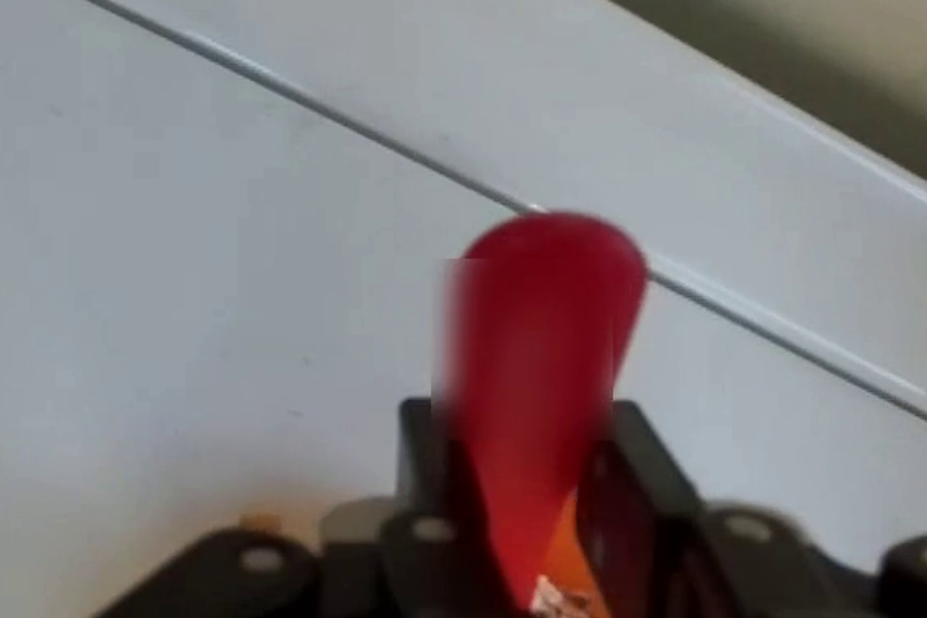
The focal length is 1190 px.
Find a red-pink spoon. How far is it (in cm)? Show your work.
Pixel: (553, 277)
Endpoints: (448, 382), (604, 426)
Size in pixels = √((604 - 448)² + (426 - 382)²) = 162 px
Real size ≈ 2.2 cm
Distance = focal length · real size / size in pixels = 1190 · 2.2 / 162 = 16.2 cm
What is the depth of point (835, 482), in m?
0.340
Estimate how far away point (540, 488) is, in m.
0.160
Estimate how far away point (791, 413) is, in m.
0.342
